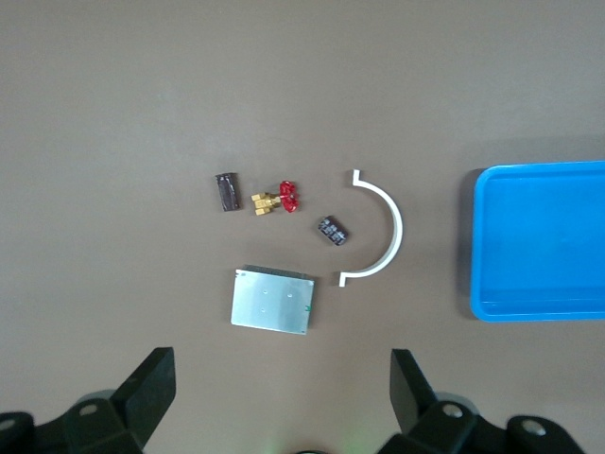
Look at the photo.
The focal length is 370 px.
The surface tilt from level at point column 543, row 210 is 0 deg.
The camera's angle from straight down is 9 deg.
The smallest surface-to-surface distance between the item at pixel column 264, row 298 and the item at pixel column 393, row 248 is 4.4 cm.
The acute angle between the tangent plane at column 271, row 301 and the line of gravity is 90 deg.
